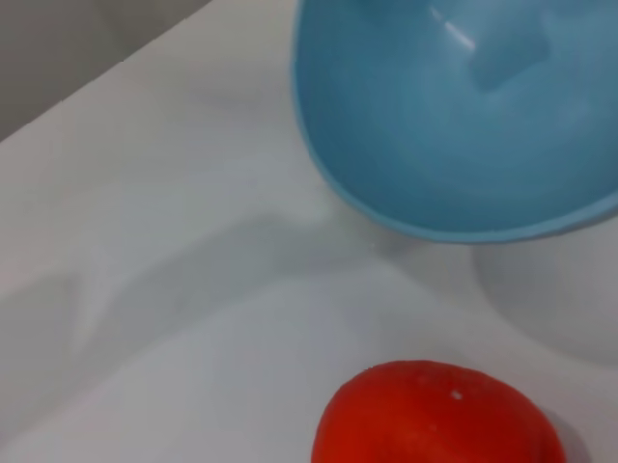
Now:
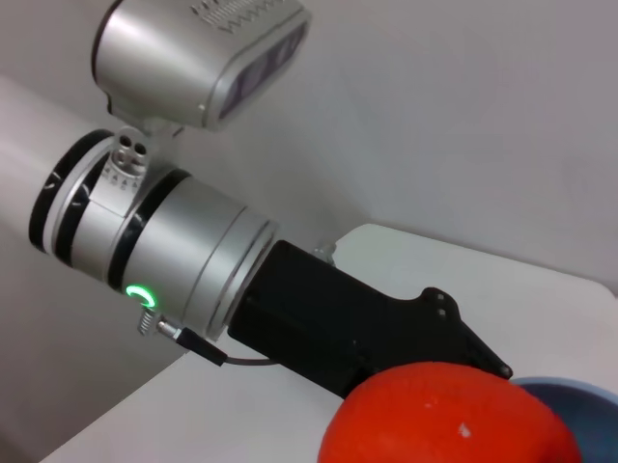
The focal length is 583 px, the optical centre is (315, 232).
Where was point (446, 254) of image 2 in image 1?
out of view
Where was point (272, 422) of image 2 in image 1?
[139, 174]
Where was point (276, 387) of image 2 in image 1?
[145, 138]
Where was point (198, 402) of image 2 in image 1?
[48, 159]
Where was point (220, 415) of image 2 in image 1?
[75, 170]
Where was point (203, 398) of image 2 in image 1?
[54, 155]
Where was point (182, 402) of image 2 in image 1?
[29, 161]
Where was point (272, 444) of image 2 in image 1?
[138, 196]
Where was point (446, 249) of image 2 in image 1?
out of view
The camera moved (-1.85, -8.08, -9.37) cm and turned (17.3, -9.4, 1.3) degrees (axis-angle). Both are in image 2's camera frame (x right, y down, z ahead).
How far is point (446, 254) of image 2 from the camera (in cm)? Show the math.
Match in image 1: out of view, so can't triangulate
Estimated depth: about 65.3 cm
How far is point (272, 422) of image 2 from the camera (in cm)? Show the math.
Match in image 1: (139, 174)
Lens distortion: small
Without the rotation = (139, 174) rotated by (-17.3, 9.4, -1.3) degrees = (239, 354)
Disparity in y = 354 - 422 = -68 px
Pixels from centre = 354 - 232 = 122 px
Depth = (focal length * move down - pixels from centre * move ahead) / disparity = (583 * (-8.08) - 122 * (-9.37)) / (-68) = (-4710.64 - (-1143.14)) / (-68) = -3567.5 / (-68) = 52.5 cm
